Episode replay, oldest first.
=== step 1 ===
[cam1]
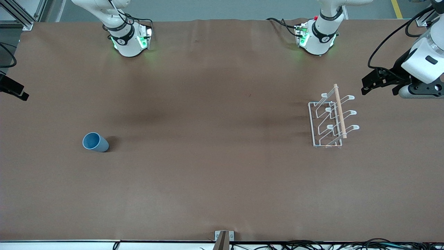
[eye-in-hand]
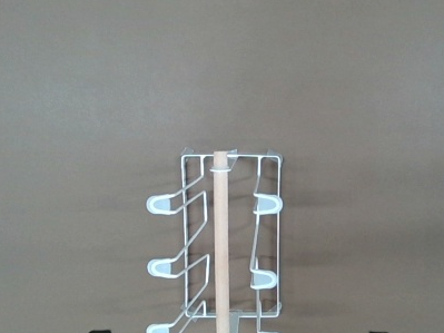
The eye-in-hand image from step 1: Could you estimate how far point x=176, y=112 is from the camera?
23.5 in
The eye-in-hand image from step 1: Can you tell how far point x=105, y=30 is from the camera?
23.5 in
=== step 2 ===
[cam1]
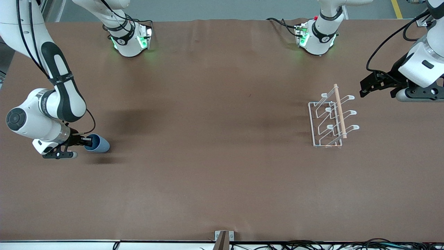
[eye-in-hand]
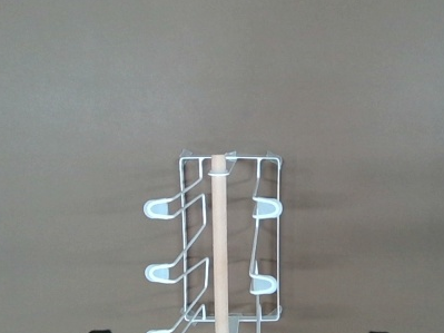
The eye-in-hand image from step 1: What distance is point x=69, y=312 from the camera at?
25.0 in
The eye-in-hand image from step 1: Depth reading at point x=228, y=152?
23.1 in
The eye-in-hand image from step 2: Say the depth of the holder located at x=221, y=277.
16.5 in
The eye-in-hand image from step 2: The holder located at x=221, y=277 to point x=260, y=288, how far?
1.8 in
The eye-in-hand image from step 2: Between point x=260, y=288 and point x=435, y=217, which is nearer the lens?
point x=260, y=288
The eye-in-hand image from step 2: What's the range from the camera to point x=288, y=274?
23.4 in
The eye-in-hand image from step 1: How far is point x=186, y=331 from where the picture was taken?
24.5 in
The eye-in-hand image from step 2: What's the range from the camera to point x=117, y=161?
23.7 in
